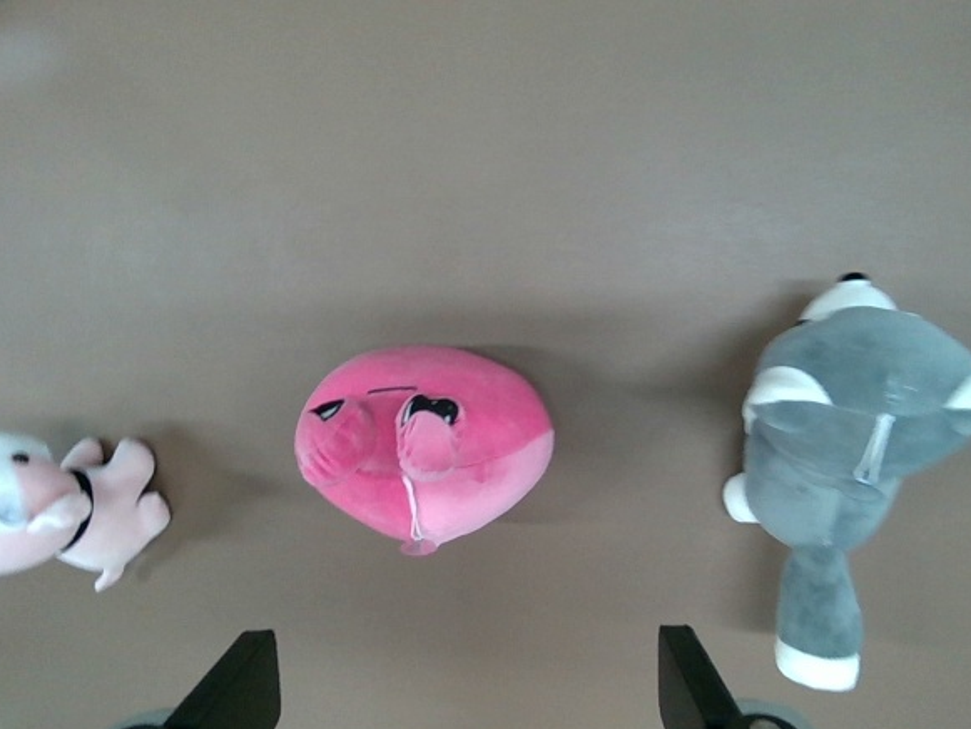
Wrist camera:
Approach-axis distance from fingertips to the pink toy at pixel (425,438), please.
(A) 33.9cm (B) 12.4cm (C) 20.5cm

C

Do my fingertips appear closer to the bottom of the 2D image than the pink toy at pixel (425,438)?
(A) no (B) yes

B

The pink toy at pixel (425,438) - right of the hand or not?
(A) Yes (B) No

B

